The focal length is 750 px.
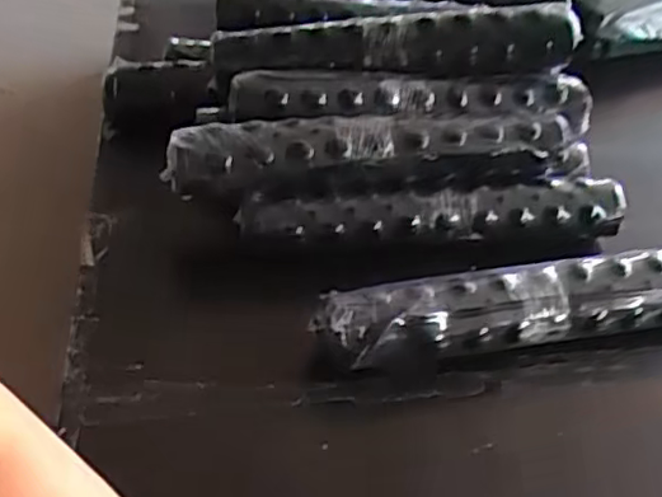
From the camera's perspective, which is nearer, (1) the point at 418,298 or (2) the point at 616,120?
(1) the point at 418,298

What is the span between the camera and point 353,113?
78.6 centimetres

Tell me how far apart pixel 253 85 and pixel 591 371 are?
0.455 metres

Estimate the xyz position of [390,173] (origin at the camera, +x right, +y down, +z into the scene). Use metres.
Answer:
(0.061, -0.077, 0.762)

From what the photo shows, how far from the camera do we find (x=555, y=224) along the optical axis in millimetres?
779

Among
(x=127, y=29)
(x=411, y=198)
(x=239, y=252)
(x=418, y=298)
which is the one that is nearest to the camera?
(x=418, y=298)

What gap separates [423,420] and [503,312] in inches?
4.85

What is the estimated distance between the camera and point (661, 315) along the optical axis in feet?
2.299

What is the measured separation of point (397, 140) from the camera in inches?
29.68

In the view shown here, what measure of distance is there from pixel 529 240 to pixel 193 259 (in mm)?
417

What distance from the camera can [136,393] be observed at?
672mm

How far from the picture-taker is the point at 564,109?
818 mm

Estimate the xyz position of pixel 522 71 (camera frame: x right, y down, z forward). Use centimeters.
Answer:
(20.9, -19.3, 81.2)

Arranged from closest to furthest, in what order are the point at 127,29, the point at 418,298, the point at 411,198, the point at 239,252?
the point at 418,298
the point at 411,198
the point at 239,252
the point at 127,29

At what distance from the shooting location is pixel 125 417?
67.6 centimetres

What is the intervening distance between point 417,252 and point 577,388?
213mm

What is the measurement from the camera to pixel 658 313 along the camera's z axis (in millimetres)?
699

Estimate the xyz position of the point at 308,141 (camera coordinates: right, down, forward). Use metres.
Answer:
(-0.023, -0.108, 0.757)

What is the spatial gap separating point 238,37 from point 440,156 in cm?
29.0

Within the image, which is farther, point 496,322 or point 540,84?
point 540,84

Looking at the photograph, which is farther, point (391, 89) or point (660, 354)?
point (391, 89)

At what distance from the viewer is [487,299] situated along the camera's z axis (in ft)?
2.177

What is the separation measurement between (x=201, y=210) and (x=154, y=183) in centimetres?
7.6
